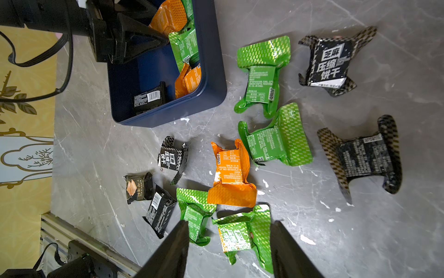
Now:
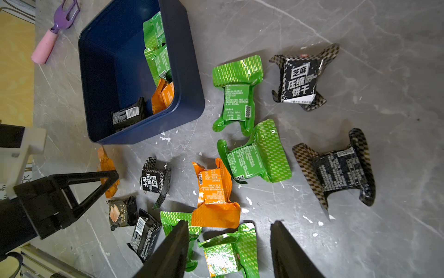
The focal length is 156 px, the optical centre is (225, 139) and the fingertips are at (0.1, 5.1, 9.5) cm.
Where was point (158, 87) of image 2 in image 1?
[182, 72]
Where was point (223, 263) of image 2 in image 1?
[237, 240]
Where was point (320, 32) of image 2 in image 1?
[355, 14]
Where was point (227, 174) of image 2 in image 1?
[246, 155]
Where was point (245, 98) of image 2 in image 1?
[269, 80]
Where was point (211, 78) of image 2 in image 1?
[234, 60]
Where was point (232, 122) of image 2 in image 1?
[254, 104]
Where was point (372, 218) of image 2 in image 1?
[394, 208]
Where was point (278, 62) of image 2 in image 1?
[309, 43]
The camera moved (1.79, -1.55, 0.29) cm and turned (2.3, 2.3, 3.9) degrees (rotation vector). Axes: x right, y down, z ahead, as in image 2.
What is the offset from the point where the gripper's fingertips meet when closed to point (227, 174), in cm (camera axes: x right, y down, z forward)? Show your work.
Match in image 1: (246, 155)
Lens distortion: small, but non-square pixels can throw off triangulation
Depth by eye ≈ 20.6 cm
Right of the camera ≈ 0.3 cm
Down from the camera ≈ 4.2 cm
Offset = (right, down, depth) − fingertips = (0.3, 4.2, 20.6) − (0.1, 5.1, 9.5) = (0.2, -0.9, 11.1) cm
Would closing now pinch that exact spot? no
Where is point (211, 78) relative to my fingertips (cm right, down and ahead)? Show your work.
Match in image 1: (234, 60)
Lens distortion: small
Corrected for the turn = (234, 60) rotated by (-2.3, -2.3, -3.9) degrees = (223, 68)
Shift in x = 223 − 211 = 12 px
Pixels from centre = 223 − 225 = -2 px
Depth = (focal length × move right − pixels from centre × move ahead) / shift = (156 × 1.79 − (-2) × 0.29) / 12 = (279.24 − (-0.58)) / 12 = 279.82 / 12 = 23.3 cm
Right of the camera ≈ -2.2 cm
Down from the camera ≈ -8.5 cm
Offset = (right, down, depth) − fingertips = (-2.2, -8.5, 23.3) − (0.1, 5.1, 9.5) = (-2.3, -13.6, 13.8) cm
Would closing now pinch that exact spot? no
